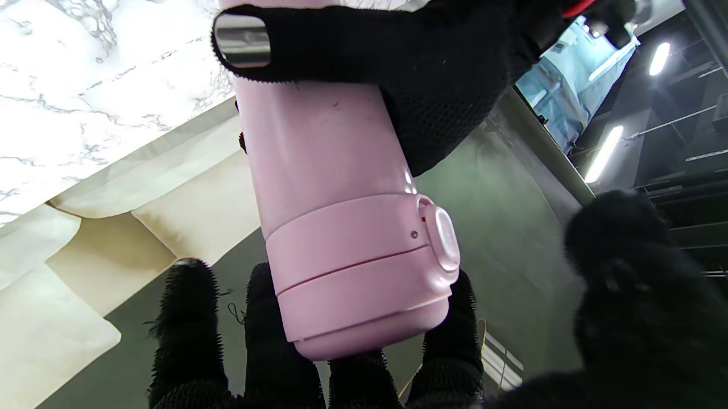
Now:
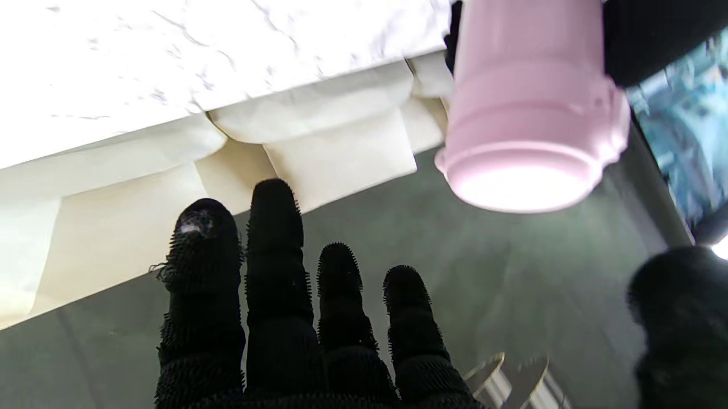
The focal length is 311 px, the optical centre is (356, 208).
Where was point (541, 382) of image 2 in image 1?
[484, 344]
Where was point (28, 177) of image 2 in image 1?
out of view
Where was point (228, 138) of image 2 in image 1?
[83, 219]
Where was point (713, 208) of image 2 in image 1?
[584, 126]
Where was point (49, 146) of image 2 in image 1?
out of view
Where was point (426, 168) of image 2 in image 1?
hidden
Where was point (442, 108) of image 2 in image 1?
hidden
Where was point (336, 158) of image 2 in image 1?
[226, 199]
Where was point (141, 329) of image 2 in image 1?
out of view
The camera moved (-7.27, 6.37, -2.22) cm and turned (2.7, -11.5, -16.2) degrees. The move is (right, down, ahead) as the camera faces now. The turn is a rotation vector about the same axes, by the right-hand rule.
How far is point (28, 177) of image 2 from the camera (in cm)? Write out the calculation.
Same point in image 1: out of view, so can't triangulate
Estimated depth ≈ 40.4 cm
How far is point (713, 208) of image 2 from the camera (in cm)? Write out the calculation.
Same point in image 1: (584, 126)
Lens distortion: too large to triangulate
Estimated depth ≈ 214.6 cm
